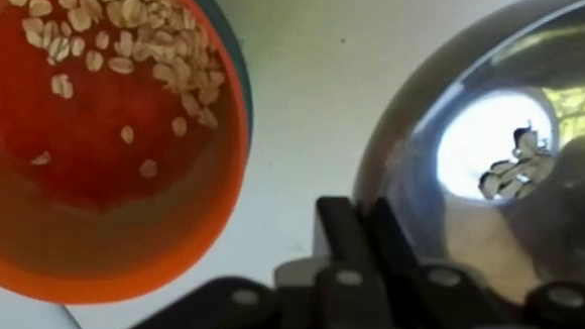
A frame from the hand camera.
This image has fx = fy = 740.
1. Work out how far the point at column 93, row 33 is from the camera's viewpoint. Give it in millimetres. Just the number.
246
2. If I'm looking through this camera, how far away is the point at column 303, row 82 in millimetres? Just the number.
272
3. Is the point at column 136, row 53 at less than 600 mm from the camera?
Yes
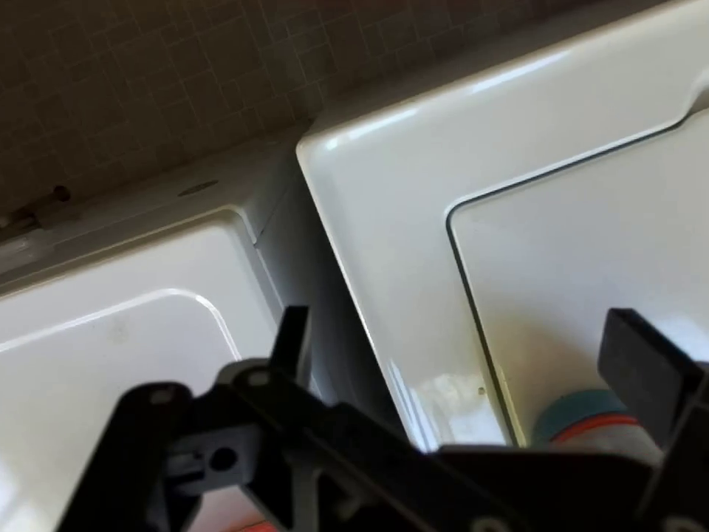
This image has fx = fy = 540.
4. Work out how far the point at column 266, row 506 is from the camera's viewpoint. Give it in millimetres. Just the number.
110
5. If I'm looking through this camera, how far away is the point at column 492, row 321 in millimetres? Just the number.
422
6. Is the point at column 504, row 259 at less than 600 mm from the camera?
Yes
